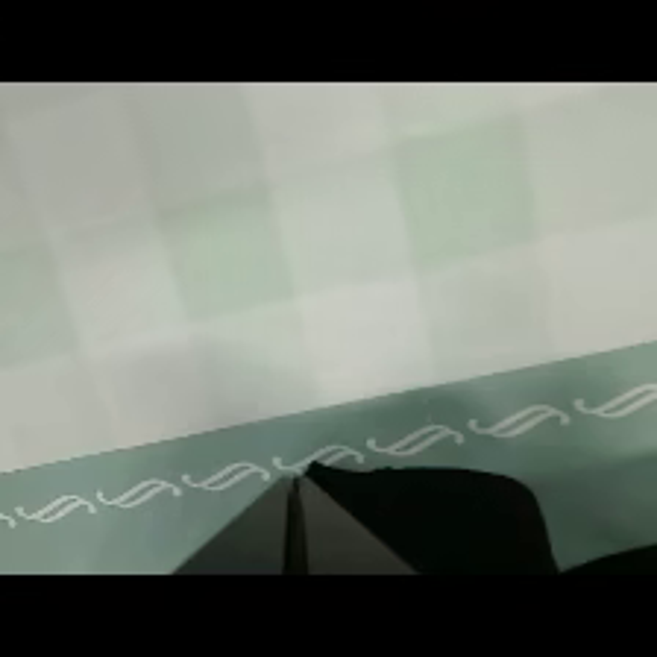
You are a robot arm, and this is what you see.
What's the spatial distance between the spot at pixel (359, 212) and the spot at pixel (92, 236) (centimeters)?
The distance is about 9.4 centimetres.
The spot at pixel (412, 432) to the spot at pixel (350, 215), how far (centimeters)?
Straight line: 8.2 centimetres.
Estimate the camera's range to the spot at pixel (412, 432). Use centimeters.
Estimated at 24.7 centimetres.
What depth does the camera see the spot at pixel (151, 467) at (centimeters)?
Roughly 26.3 centimetres.
